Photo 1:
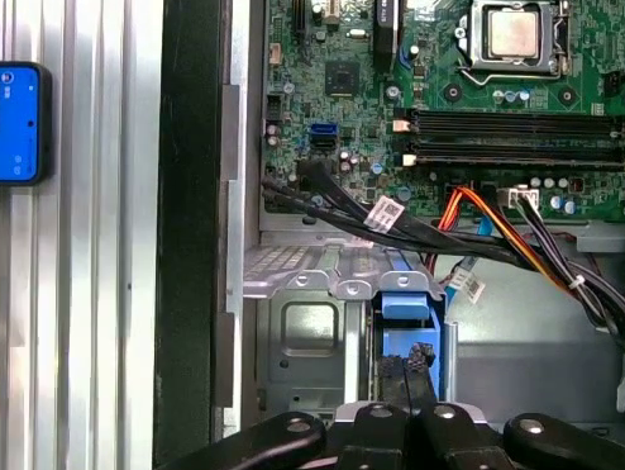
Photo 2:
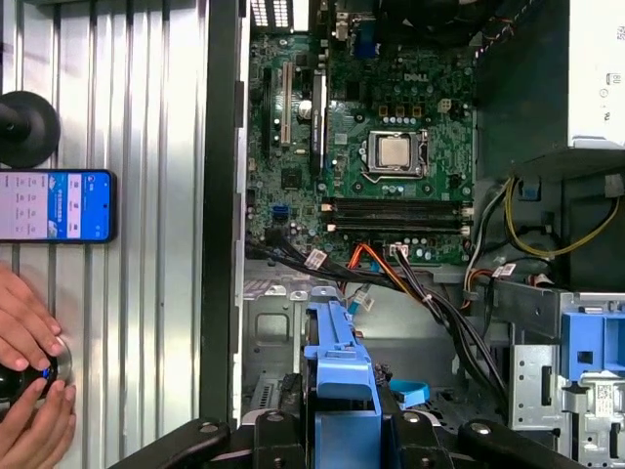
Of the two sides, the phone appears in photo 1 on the left.
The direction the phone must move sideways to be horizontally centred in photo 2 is right.
